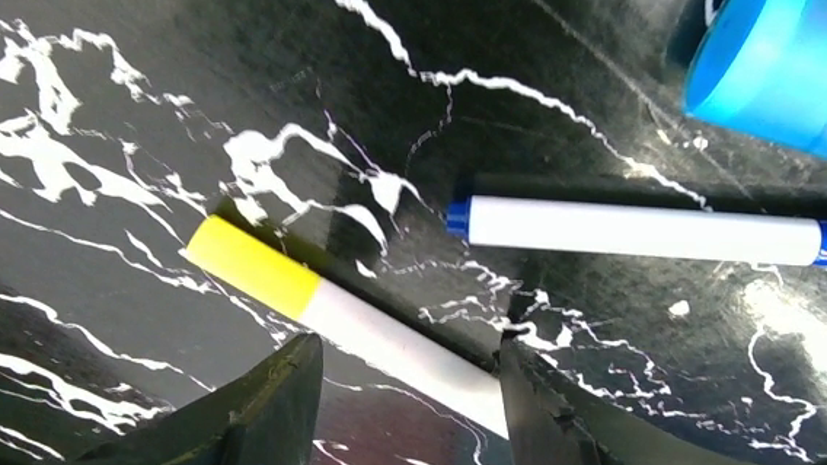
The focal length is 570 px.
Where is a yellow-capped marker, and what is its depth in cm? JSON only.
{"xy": [286, 286], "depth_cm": 13.8}
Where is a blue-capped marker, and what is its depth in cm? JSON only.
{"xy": [485, 220], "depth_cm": 11.7}
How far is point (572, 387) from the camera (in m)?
0.105
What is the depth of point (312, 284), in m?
0.140
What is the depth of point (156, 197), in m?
0.136
